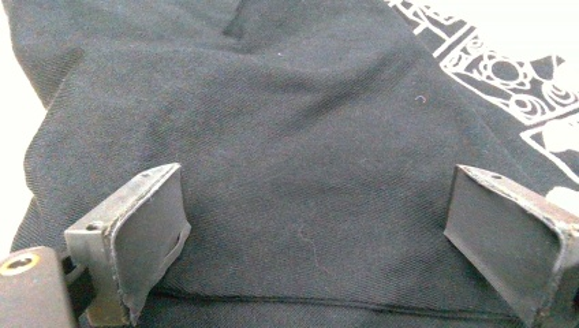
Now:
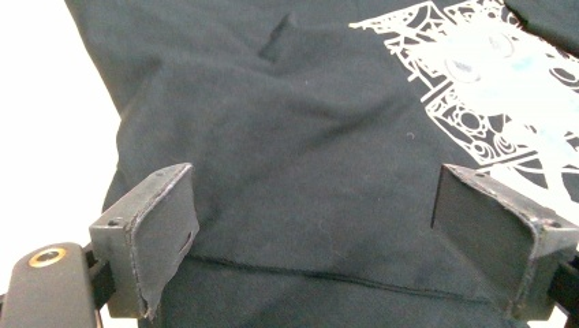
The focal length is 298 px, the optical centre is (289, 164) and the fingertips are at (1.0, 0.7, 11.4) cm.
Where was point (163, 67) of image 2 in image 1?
[86, 60]
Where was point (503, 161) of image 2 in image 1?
[560, 117]
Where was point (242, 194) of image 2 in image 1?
[199, 202]
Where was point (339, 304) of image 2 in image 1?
out of view
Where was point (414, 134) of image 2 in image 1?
[426, 97]
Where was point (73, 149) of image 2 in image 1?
out of view
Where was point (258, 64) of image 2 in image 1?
[222, 43]
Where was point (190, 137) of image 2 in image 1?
[123, 138]
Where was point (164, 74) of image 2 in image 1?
[86, 68]
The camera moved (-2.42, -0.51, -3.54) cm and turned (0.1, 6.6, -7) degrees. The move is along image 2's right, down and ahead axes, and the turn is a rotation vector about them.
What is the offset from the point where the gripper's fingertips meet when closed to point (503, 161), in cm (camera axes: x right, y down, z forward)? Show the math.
Same point in image 1: (560, 117)
Lens distortion: small
Without the rotation = (560, 117) rotated by (-0.1, -6.6, 7) degrees = (506, 150)
Shift in y = 150 - 161 = -11 px
Pixels from centre = 150 - 164 = -14 px
Depth = (focal length * move down - pixels from centre * move ahead) / shift = (298 * (-0.51) - (-14) * (-3.54)) / (-11) = (-151.98 - 49.56) / (-11) = -201.54 / (-11) = 18.3 cm
Right of the camera ≈ 13.3 cm
Down from the camera ≈ -0.1 cm
Offset = (right, down, depth) - fingertips = (13.3, -0.1, 18.3) - (1.0, 0.7, 11.4) = (12.3, -0.8, 6.9) cm
Between the fingers? no
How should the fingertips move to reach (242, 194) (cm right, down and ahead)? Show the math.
Same point in image 1: (199, 202)
Lens distortion: small
Without the rotation = (199, 202) rotated by (-0.1, -6.6, 7) degrees = (156, 190)
Shift in x = 156 - 242 = -86 px
Pixels from centre = 156 - 289 = -133 px
Depth = (focal length * move right - pixels from centre * move ahead) / shift = (298 * (-2.42) - (-133) * (-3.54)) / (-86) = (-721.16 - 470.82) / (-86) = -1191.98 / (-86) = 13.9 cm
Right of the camera = (x - centre x) * depth / focal length = (242 - 289) * 13.9 / 298 = -2.2 cm
Down from the camera = (y - centre y) * depth / focal length = (194 - 164) * 13.9 / 298 = 1.4 cm
Offset = (right, down, depth) - fingertips = (-2.2, 1.4, 13.9) - (1.0, 0.7, 11.4) = (-3.2, 0.7, 2.5) cm
Between the fingers? no
